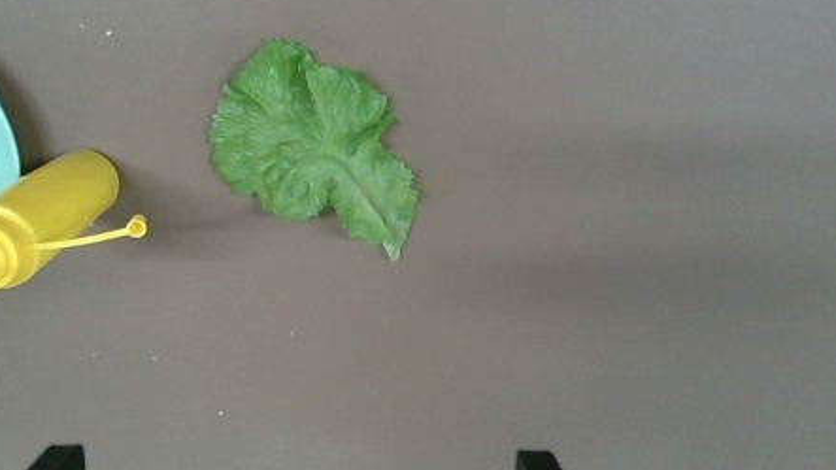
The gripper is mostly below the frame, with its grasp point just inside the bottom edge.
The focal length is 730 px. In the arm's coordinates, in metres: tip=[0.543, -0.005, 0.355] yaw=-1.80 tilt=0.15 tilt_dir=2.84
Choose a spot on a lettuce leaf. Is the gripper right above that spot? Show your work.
Lettuce leaf: pixel (310, 146)
Spot straight below the gripper: (339, 157)
Offset right in the image ≈ -0.019 m
Offset up in the image ≈ 0.008 m
Image right, in the arm's axes = (cos(yaw), sin(yaw)) = (cos(-1.80), sin(-1.80)) = (-0.227, -0.974)
Image up, in the arm's axes = (-sin(yaw), cos(yaw)) = (0.974, -0.227)
Move = offset right × image right + offset up × image up = -0.019 × (-0.227, -0.974) + 0.008 × (0.974, -0.227) = (0.012, 0.017) m
Goal = tip + move = (0.543, -0.005) + (0.012, 0.017) = (0.555, 0.012) m
Length of the move = √(0.012² + 0.017²) = 0.021 m
Lined up (within 0.02 m)? 0.021 ≥ 0.02, so no
